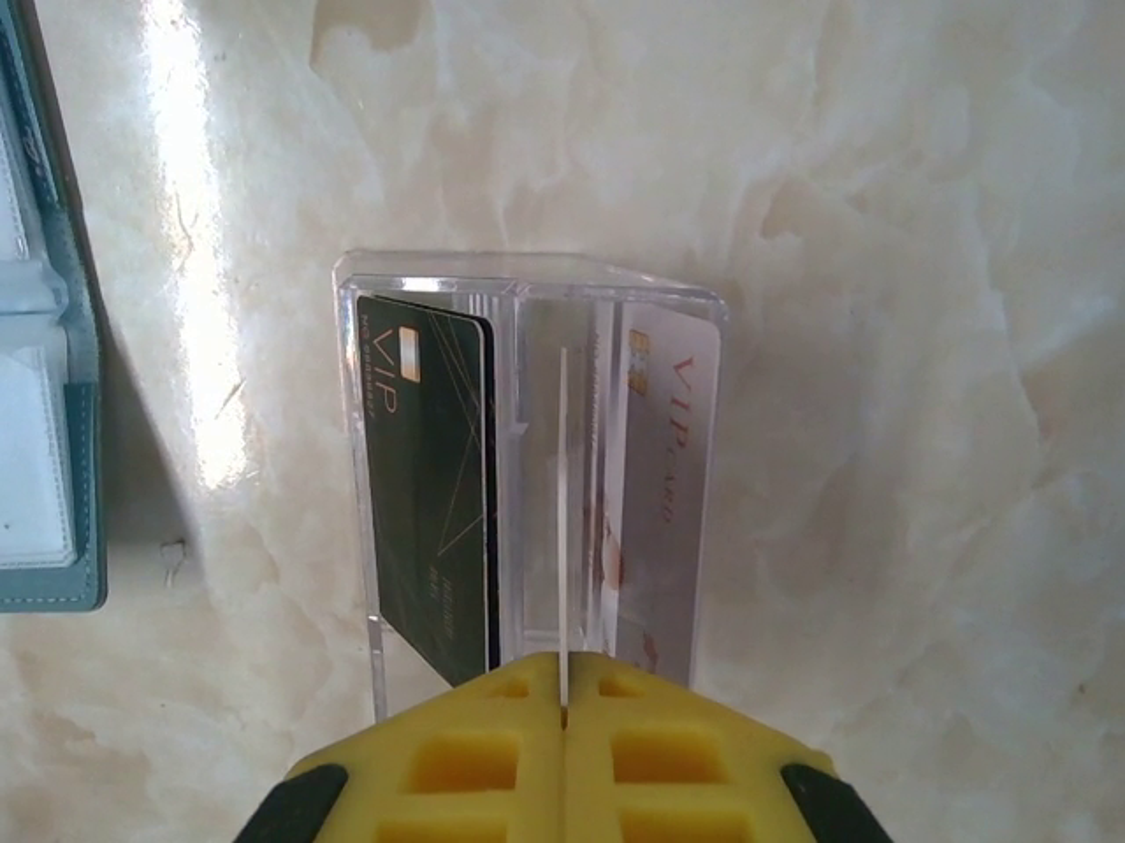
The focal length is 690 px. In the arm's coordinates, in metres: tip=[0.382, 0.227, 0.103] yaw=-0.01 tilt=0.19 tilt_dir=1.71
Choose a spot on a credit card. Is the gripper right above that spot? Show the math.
Credit card: at (428, 367)
Going straight down, the gripper lands at: (574, 473)
Offset right in the picture ≈ -0.029 m
Offset up in the picture ≈ 0.034 m
Picture right, in the arm's axes = (cos(yaw), sin(yaw)) = (cos(-0.01), sin(-0.01)) = (1.000, -0.010)
Picture up, in the arm's axes = (-sin(yaw), cos(yaw)) = (0.010, 1.000)
Move = offset right · picture right + offset up · picture up = -0.029 · (1.000, -0.010) + 0.034 · (0.010, 1.000) = (-0.029, 0.034) m
Goal = tip + move = (0.382, 0.227) + (-0.029, 0.034) = (0.353, 0.261) m
Distance to move = √((-0.029)² + 0.034²) = 0.045 m
Lined up (within 0.02 m)? 0.045 ≥ 0.02, so no
